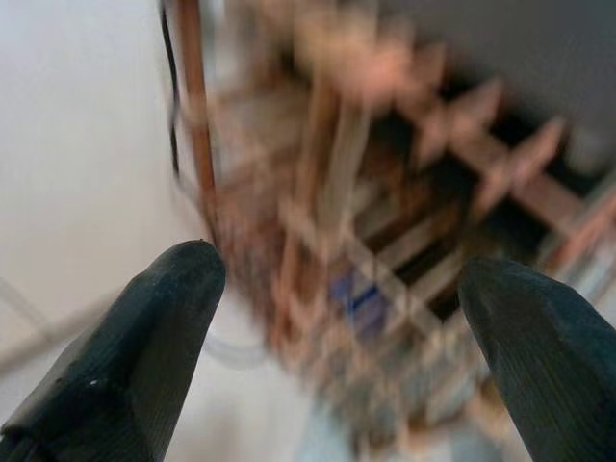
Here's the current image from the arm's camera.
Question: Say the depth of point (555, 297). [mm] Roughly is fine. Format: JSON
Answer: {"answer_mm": 72}

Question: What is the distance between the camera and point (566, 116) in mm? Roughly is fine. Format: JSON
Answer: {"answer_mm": 242}

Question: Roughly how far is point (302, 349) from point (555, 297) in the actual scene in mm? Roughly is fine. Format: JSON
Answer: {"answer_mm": 730}

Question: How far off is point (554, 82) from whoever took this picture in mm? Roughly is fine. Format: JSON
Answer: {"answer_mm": 237}

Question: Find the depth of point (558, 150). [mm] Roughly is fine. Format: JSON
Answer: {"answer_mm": 250}

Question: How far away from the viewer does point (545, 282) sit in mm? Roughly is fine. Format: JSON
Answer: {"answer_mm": 77}

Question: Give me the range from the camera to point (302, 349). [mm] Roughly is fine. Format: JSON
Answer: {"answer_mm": 766}

